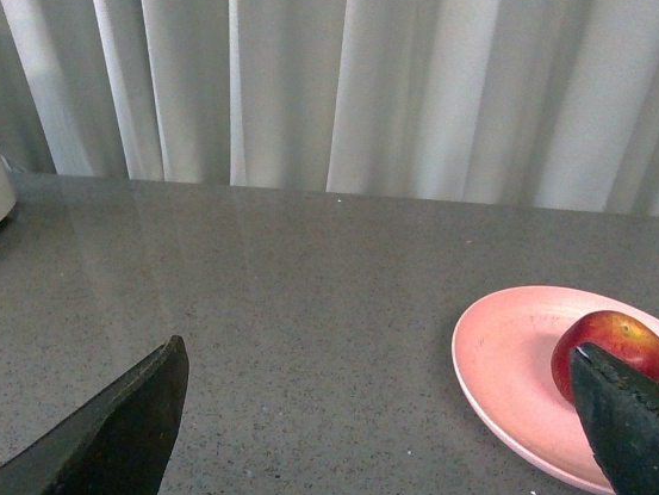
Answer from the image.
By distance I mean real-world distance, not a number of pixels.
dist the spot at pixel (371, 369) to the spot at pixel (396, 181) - 0.393 m
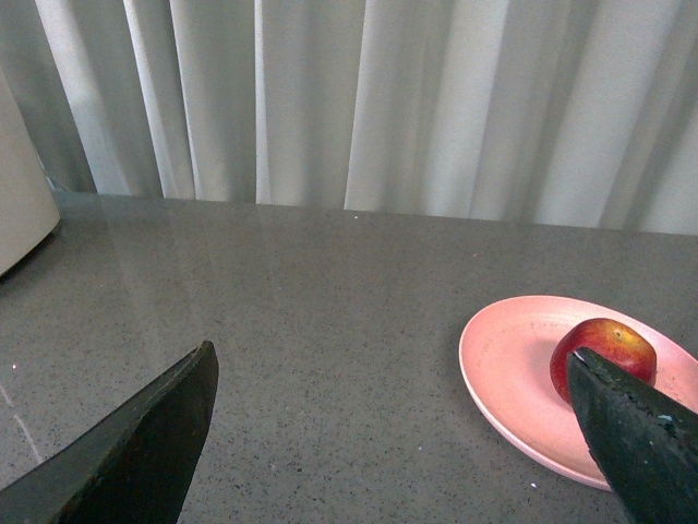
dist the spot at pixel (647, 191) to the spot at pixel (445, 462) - 0.605 m
